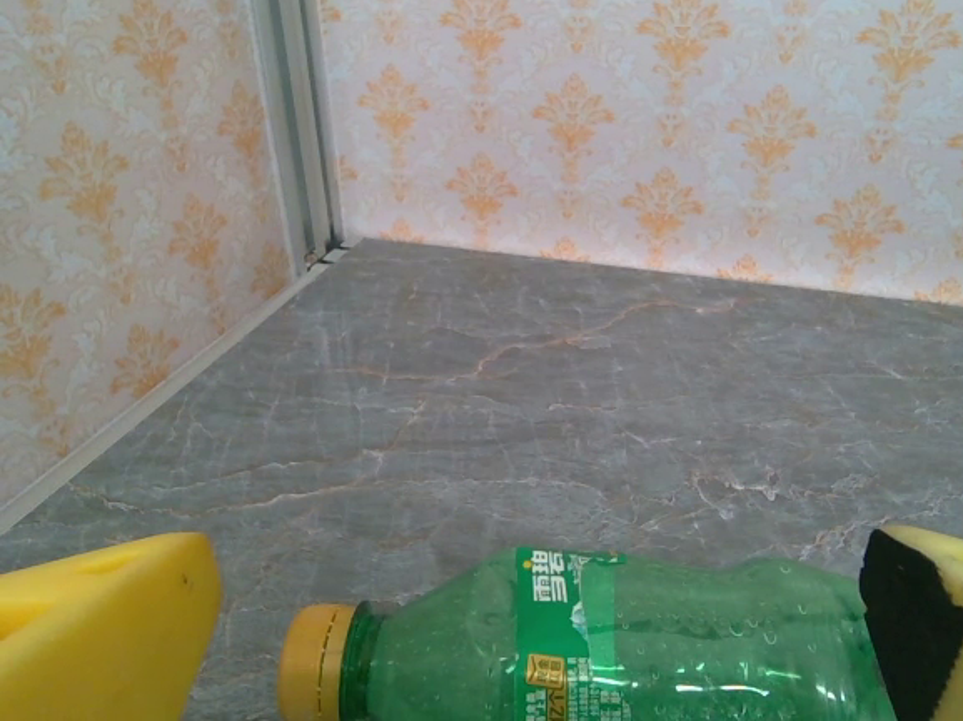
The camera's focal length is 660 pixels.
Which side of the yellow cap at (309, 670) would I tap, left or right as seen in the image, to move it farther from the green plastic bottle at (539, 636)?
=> Right.
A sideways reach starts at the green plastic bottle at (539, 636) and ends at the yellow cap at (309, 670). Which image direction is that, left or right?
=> Left.
